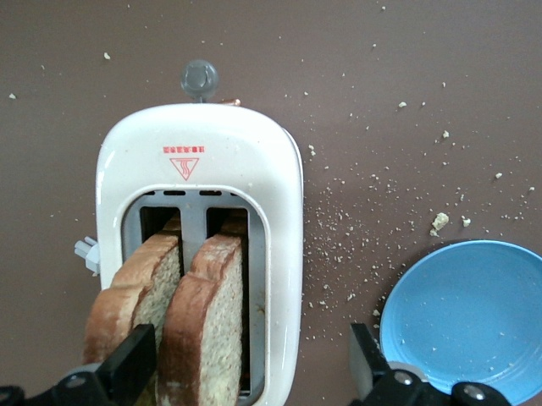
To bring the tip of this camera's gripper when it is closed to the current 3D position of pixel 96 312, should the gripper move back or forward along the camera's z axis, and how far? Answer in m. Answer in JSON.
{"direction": "back", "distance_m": 0.025}

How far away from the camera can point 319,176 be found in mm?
346

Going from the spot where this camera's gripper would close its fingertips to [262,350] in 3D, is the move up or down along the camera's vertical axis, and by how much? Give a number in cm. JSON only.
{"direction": "down", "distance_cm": 2.9}

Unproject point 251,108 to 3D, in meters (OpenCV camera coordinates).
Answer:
(-0.023, -0.101, 0.338)

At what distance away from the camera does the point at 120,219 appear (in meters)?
0.195

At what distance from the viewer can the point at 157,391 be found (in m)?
0.138

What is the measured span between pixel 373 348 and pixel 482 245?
269mm

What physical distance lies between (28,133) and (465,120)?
46.2 cm

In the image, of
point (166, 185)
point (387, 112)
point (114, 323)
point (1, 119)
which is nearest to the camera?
point (114, 323)

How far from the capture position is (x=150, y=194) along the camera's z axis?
0.196m

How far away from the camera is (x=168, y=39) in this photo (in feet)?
1.084

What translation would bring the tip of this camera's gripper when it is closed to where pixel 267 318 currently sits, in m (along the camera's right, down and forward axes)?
(0.006, 0.006, 0.036)

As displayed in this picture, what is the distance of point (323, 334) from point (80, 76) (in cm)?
38.7

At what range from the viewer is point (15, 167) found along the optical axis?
1.187 feet

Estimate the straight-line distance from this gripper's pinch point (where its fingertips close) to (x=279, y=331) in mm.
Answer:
46

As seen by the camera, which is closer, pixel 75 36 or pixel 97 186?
pixel 97 186

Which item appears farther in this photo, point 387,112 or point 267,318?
point 387,112

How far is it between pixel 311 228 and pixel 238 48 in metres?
0.201

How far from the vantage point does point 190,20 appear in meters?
0.326

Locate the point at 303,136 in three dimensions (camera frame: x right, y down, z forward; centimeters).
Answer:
(3.1, -7.3, 34.0)

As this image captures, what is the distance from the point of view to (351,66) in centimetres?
32.6

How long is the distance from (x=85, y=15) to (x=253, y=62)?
0.584 ft

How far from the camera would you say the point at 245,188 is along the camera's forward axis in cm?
18.9

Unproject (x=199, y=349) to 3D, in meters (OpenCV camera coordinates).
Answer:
(-0.031, 0.059, 0.135)

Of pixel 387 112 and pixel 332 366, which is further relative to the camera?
pixel 332 366

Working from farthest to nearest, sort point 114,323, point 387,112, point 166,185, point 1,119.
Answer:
point 1,119 > point 387,112 > point 166,185 > point 114,323

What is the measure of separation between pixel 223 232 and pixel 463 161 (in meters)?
0.268
